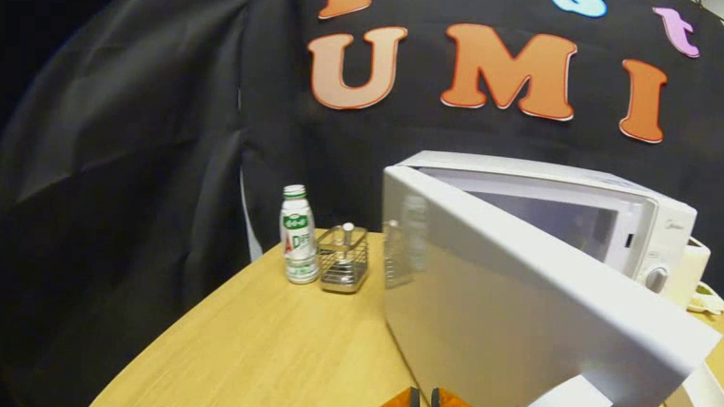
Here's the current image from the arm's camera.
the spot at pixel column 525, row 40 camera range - 0.641 m
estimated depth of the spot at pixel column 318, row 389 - 0.285 m
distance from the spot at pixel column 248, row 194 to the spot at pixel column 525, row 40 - 0.983 m
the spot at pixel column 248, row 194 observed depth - 1.016 m
